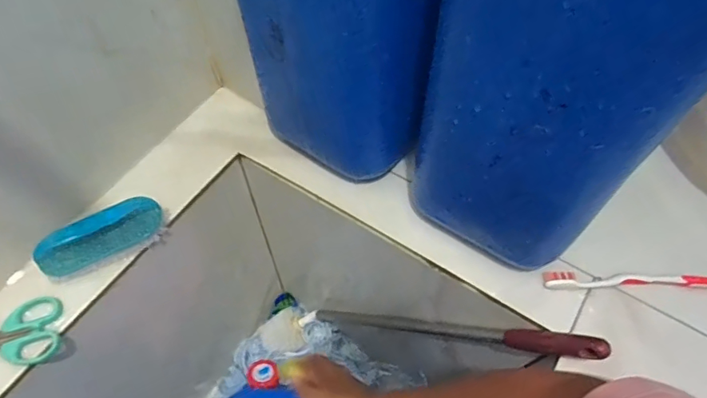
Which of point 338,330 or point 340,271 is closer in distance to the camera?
point 340,271

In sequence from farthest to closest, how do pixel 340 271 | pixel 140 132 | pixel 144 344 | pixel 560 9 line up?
pixel 340 271 → pixel 144 344 → pixel 140 132 → pixel 560 9

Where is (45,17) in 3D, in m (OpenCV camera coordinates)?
(-0.255, -0.149, 0.409)

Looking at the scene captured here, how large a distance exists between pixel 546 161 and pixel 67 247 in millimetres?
444

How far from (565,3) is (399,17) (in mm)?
157

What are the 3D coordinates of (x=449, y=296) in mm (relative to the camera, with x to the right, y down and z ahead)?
(106, 107, 531)

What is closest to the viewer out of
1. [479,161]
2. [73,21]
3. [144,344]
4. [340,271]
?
[479,161]

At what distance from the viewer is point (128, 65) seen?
1.587ft

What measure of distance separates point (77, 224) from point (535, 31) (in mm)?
444

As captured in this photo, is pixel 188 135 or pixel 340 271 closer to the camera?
pixel 188 135

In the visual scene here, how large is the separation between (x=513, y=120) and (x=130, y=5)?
14.35 inches

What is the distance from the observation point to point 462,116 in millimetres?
351

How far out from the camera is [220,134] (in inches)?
22.98

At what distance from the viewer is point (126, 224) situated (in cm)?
49.6

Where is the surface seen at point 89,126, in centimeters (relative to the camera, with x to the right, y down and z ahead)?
(-25.7, -7.0, 47.9)

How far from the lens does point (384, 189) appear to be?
0.56 m

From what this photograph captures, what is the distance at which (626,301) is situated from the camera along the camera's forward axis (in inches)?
18.57

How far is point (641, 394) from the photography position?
250 millimetres

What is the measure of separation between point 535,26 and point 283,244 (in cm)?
56.8

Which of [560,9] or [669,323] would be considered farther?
[669,323]

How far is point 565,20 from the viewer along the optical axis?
249 millimetres

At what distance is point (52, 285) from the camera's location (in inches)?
19.28

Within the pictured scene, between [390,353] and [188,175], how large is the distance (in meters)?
0.49
